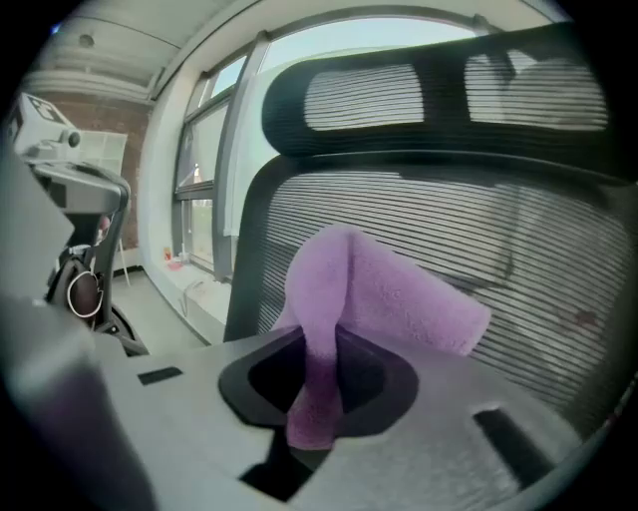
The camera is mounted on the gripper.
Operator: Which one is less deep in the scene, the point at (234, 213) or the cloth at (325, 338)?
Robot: the cloth at (325, 338)
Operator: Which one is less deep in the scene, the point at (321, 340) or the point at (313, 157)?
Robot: the point at (321, 340)
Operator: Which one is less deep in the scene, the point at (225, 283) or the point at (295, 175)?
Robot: the point at (295, 175)
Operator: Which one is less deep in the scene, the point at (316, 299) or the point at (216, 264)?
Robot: the point at (316, 299)
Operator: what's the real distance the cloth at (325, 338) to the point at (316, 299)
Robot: 2.8 cm
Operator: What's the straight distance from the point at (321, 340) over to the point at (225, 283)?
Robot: 113.5 cm
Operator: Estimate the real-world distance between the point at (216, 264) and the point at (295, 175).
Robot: 106.6 cm
